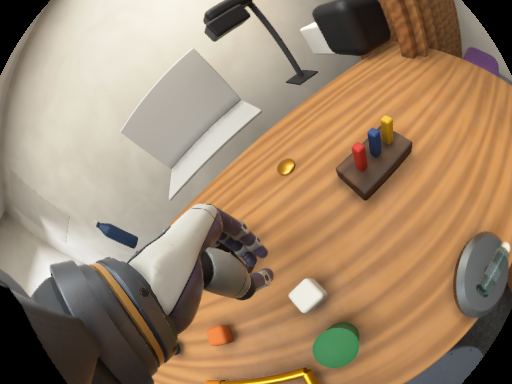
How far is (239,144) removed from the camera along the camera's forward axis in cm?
126.4

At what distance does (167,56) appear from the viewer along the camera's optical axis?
2.272ft

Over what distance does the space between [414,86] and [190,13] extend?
1171 millimetres

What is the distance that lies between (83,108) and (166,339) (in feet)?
4.62

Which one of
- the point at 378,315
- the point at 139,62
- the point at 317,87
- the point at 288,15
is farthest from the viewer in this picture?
the point at 317,87

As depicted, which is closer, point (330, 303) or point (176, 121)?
point (330, 303)

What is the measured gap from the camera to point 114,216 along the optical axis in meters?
1.20

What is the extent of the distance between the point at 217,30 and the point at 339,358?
0.69m

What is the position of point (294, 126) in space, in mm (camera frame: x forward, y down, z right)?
(395, -164, 96)

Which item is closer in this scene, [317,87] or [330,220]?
[330,220]

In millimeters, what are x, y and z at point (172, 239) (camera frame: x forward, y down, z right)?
(83, 26, -46)

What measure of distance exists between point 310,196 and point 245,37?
3.690 feet

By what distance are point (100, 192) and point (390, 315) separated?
1.74 m

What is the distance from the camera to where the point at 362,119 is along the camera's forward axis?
280 millimetres

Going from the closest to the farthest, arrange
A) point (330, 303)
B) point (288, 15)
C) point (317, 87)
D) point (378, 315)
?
point (378, 315)
point (330, 303)
point (288, 15)
point (317, 87)

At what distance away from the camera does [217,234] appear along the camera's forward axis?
0.12 m

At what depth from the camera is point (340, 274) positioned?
0.19 m

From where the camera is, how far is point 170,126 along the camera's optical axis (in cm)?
60.1

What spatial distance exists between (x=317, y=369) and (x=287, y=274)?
0.16m

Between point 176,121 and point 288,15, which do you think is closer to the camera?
point 176,121

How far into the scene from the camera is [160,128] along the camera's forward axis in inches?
23.16

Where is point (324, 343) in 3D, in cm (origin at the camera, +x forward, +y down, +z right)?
(11.7, 16.0, 7.2)

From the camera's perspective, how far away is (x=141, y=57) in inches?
24.55
